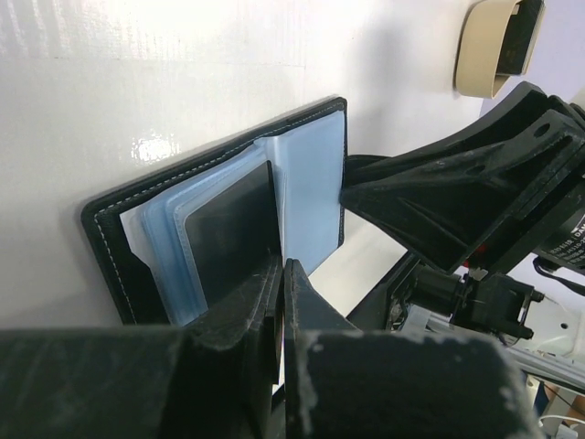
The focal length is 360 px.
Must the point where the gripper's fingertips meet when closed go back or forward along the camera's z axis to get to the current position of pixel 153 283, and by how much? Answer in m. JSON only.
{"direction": "back", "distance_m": 0.021}

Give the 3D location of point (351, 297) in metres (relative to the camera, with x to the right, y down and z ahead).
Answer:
(0.054, 0.071, 0.340)

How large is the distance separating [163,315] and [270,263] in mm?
48

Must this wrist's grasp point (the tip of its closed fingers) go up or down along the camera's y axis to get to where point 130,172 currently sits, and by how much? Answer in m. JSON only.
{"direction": "up", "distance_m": 0.033}

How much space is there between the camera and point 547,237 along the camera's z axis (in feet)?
0.566

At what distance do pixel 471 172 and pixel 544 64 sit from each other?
23.24 inches

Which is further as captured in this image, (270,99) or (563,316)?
(563,316)

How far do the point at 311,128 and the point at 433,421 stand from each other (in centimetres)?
16.4

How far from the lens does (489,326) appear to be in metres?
0.430

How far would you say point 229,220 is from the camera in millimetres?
140

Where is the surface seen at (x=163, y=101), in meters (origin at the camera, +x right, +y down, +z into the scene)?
(-0.044, -0.041, 0.119)

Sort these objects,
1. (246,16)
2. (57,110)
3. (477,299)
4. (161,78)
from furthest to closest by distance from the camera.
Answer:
(477,299) → (246,16) → (161,78) → (57,110)

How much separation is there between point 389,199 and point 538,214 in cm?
7.4

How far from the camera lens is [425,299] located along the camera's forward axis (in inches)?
19.48

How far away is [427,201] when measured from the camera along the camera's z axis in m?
0.197

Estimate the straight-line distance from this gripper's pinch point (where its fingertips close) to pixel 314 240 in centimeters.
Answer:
6.6

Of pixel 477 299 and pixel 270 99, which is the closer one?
pixel 270 99

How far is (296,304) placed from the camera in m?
0.092

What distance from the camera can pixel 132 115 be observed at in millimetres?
112

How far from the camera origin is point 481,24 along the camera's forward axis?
37.3cm

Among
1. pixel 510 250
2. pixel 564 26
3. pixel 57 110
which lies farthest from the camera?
pixel 564 26

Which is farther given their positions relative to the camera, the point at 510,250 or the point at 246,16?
the point at 510,250

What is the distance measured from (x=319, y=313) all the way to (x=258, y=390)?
2.4 cm

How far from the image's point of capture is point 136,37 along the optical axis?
10.6 cm

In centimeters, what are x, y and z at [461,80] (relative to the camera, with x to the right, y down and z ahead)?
(19.4, -16.7, 41.1)

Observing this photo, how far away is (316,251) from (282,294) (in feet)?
0.374

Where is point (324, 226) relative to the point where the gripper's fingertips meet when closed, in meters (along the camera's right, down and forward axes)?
(0.022, -0.014, 0.069)
